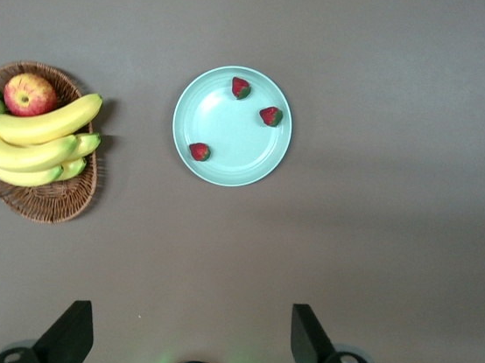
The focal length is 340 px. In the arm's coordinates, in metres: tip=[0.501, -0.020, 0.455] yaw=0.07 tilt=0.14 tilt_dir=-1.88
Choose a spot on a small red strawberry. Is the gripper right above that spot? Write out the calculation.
Small red strawberry: at (200, 151)
Where the gripper would land: (221, 175)
Error right in the picture ~ -0.035 m
Error up in the picture ~ 0.044 m
Picture right, in the arm's axes = (cos(yaw), sin(yaw)) = (cos(0.07), sin(0.07)) = (0.998, 0.070)
Picture up, in the arm's axes = (-sin(yaw), cos(yaw)) = (-0.070, 0.998)
Move = error right * picture right + error up * picture up = -0.035 * (0.998, 0.070) + 0.044 * (-0.070, 0.998) = (-0.038, 0.041) m
Goal = tip + move = (0.501, -0.020) + (-0.038, 0.041) = (0.463, 0.021) m
Distance to move = sqrt((-0.038)**2 + 0.041**2) = 0.056 m
Lined up (within 0.02 m)? 0.056 >= 0.02, so no
